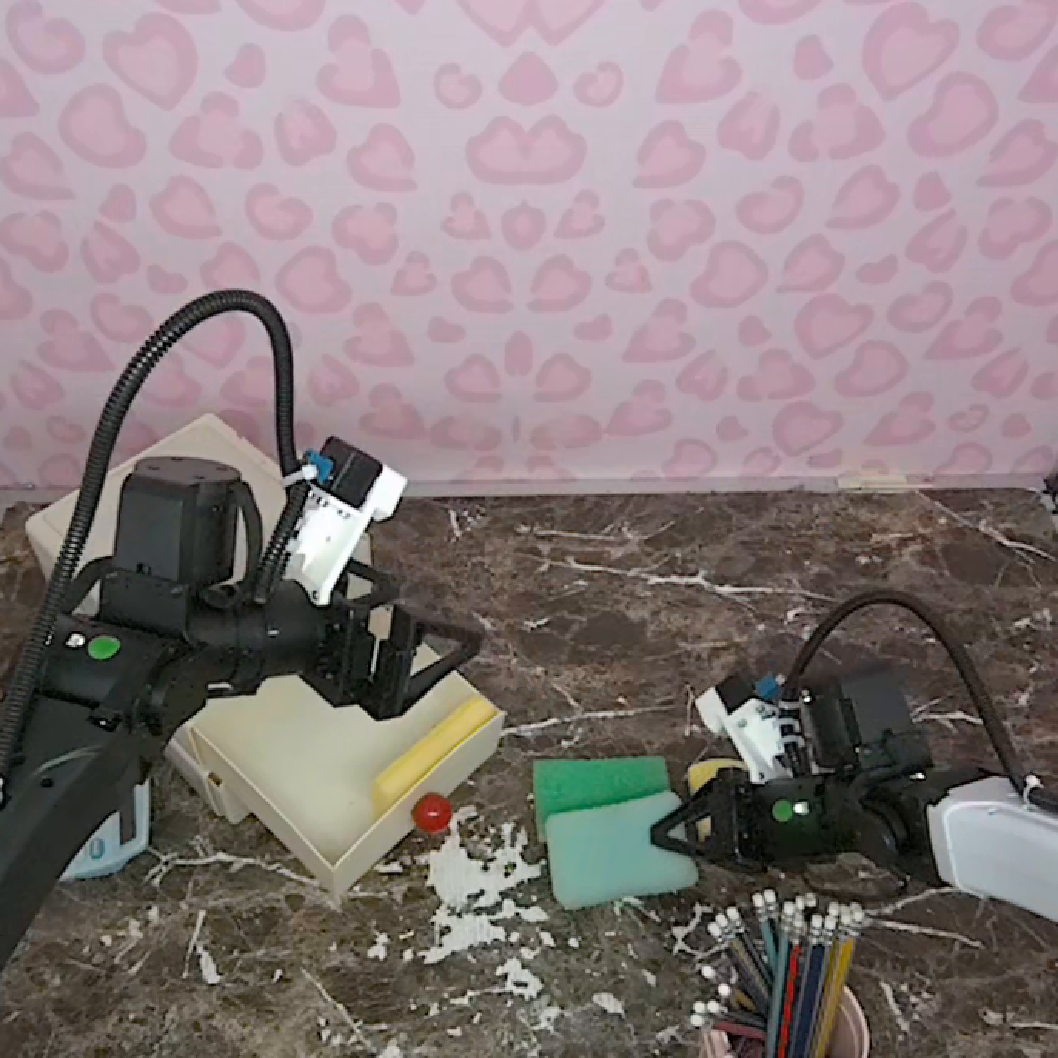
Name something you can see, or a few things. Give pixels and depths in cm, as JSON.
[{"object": "bundle of coloured pencils", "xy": [775, 975], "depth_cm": 77.7}]
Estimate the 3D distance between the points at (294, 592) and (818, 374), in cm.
70.4
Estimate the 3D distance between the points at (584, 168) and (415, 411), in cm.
30.7
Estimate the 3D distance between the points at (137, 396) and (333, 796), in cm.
47.6
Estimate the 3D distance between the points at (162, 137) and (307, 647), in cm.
53.7
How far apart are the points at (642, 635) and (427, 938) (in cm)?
36.9
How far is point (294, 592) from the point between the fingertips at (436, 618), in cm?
11.3
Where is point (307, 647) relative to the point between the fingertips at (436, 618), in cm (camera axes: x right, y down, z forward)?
-7.4, 1.5, -8.6
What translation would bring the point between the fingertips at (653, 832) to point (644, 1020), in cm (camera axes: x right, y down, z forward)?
-1.1, 13.7, -2.6
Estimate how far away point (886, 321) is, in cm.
112.0
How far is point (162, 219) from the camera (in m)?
1.033
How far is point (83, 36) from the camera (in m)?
0.912
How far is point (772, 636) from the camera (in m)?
1.113
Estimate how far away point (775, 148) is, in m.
0.986
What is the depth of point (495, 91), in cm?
94.9
